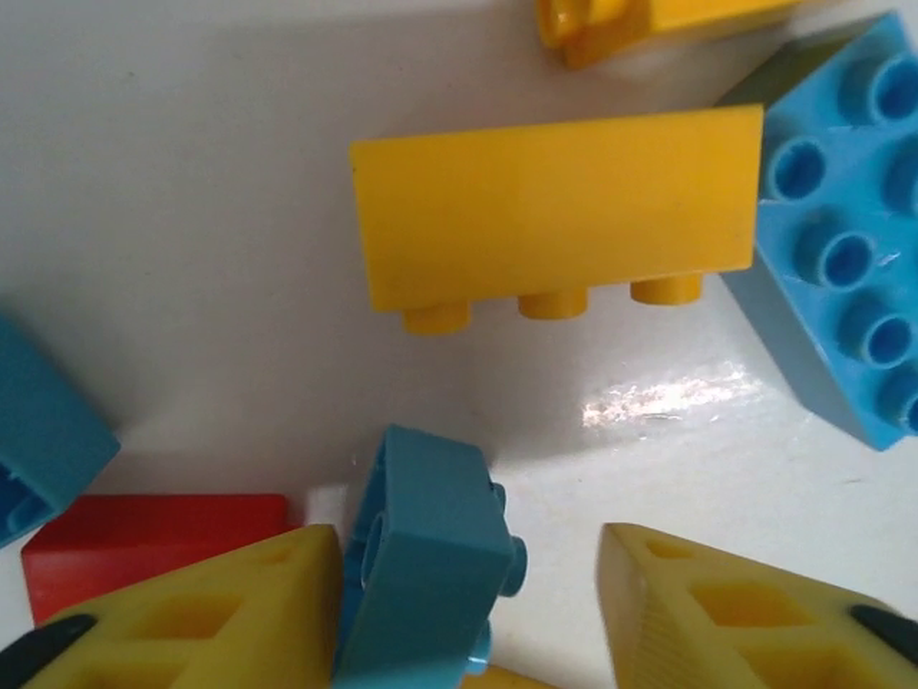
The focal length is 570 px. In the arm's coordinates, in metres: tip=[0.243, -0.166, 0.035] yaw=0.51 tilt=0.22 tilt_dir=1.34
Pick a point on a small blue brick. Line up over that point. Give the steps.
Small blue brick: pixel (431, 547)
Spot straight below the gripper: (469, 553)
Error right in the image ≈ -0.007 m
Error up in the image ≈ 0.012 m
Image right, in the arm's axes = (cos(yaw), sin(yaw)) = (cos(0.51), sin(0.51)) = (0.873, 0.488)
Image up, in the arm's axes = (-sin(yaw), cos(yaw)) = (-0.488, 0.873)
Move = error right × image right + error up × image up = -0.007 × (0.873, 0.488) + 0.012 × (-0.488, 0.873) = (-0.012, 0.007) m
Target = tip + move = (0.243, -0.166) + (-0.012, 0.007) = (0.231, -0.159) m
Distance to move = √((-0.012)² + 0.007²) = 0.014 m
Lined up to begin with (within 0.02 m)? 0.014 < 0.02, so yes
